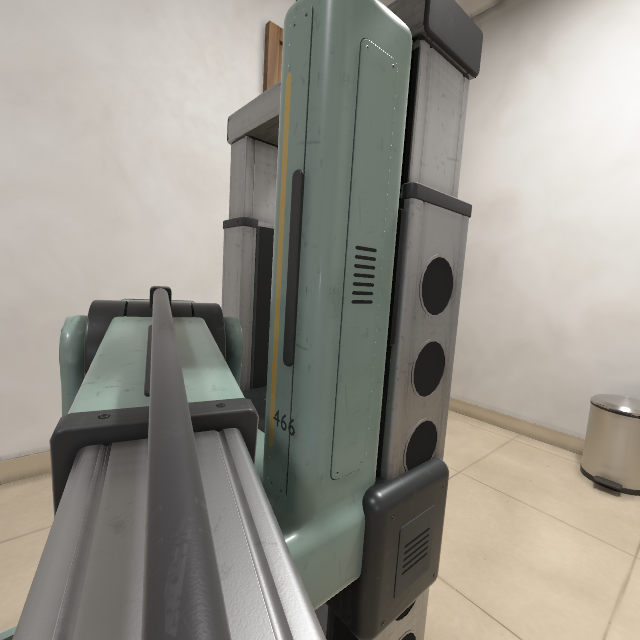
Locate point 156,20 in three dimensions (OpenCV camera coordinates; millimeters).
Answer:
(-681, -1248, 1444)

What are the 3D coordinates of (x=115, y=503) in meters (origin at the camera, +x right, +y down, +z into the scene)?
(-0.077, 0.069, 0.130)

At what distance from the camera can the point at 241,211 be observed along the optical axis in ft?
2.034

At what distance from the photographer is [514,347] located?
206.7 centimetres

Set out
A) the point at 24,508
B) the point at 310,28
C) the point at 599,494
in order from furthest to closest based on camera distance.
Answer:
1. the point at 599,494
2. the point at 24,508
3. the point at 310,28

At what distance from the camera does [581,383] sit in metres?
1.824

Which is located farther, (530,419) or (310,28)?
(530,419)

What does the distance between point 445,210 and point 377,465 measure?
0.293 meters

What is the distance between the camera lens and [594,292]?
1.772 m

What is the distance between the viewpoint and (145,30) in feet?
4.669

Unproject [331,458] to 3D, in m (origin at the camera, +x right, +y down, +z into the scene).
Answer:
(0.011, 0.128, 0.321)

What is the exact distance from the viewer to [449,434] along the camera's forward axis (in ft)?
6.515

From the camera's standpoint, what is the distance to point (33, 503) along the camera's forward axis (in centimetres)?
120.3

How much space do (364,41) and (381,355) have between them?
27.3cm

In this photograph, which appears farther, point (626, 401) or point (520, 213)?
point (520, 213)

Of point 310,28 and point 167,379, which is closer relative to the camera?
point 167,379

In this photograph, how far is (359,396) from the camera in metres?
0.334

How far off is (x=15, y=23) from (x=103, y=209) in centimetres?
62.4

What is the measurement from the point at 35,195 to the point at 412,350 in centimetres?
152.4

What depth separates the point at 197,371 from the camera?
9.45 inches

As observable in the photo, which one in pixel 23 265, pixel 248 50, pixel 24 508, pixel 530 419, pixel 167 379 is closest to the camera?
pixel 167 379

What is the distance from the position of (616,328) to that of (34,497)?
2593mm

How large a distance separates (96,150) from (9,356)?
0.848 m
